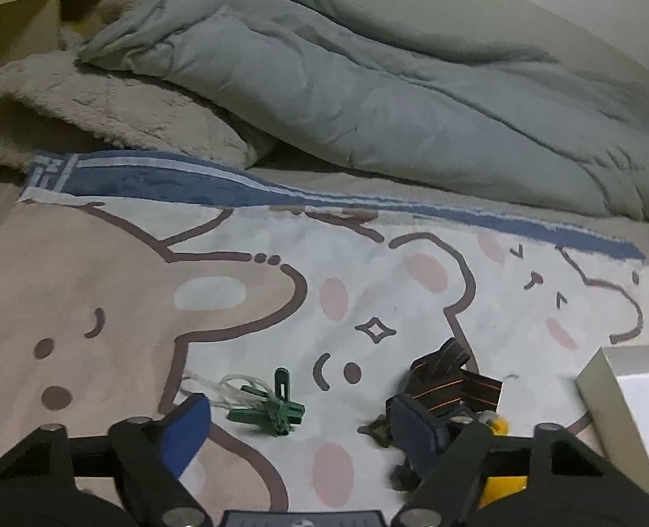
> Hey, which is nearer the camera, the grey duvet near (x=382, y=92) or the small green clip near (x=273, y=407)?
The small green clip is closest.
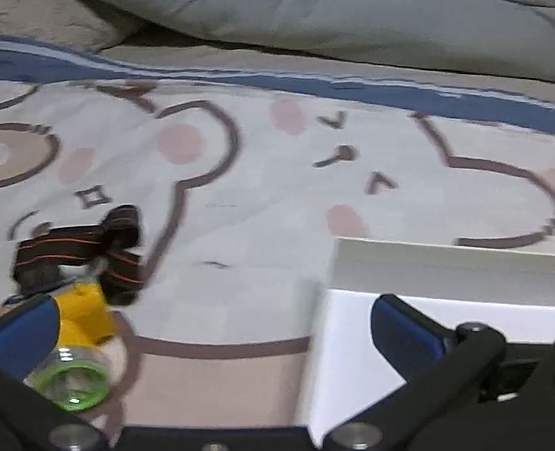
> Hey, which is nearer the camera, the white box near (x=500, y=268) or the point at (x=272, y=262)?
The white box near (x=500, y=268) is closest.
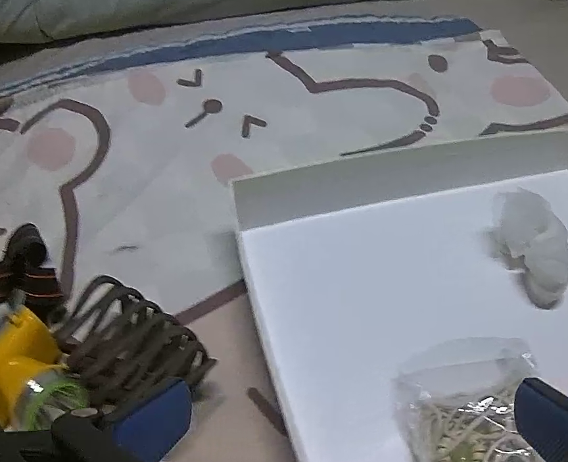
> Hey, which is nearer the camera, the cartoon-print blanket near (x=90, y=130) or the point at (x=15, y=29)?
The cartoon-print blanket near (x=90, y=130) is closest.
